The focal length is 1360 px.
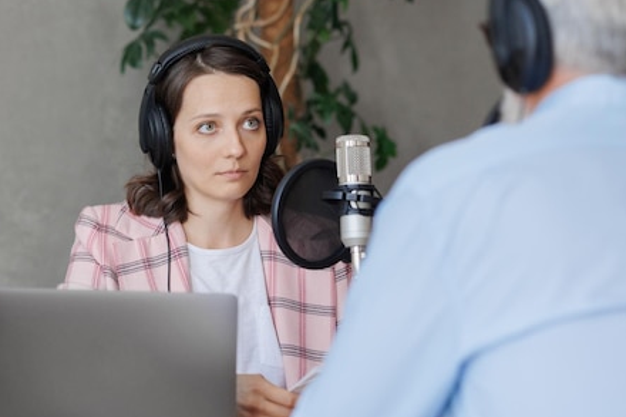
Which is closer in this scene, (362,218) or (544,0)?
(544,0)

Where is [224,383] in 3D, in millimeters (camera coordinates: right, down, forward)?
(-132, 259, 2021)

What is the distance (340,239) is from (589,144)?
74cm

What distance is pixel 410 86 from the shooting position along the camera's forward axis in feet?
15.7

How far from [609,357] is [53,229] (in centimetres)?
301

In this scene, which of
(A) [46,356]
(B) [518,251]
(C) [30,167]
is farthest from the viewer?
(C) [30,167]

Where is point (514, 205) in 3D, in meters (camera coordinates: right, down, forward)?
(0.21, 0.00, 1.41)

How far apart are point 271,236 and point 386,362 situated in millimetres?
1423

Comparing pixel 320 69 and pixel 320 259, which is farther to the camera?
pixel 320 69

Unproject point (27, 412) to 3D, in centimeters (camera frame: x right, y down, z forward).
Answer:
(-43, 31, 204)

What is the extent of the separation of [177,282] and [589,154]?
4.75 feet

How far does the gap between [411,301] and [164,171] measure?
4.94 feet

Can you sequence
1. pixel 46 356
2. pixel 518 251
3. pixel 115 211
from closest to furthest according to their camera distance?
1. pixel 518 251
2. pixel 46 356
3. pixel 115 211

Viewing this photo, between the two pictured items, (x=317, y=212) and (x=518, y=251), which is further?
(x=317, y=212)

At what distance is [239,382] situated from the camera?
2.30 meters

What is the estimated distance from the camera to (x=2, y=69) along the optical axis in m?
4.14

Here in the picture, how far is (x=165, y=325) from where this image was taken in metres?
1.99

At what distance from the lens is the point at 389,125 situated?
4.74m

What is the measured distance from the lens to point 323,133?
425 cm

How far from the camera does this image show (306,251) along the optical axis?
2166 mm

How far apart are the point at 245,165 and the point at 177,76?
238 mm

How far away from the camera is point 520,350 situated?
1426 mm

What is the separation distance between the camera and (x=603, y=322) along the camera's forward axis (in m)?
1.41
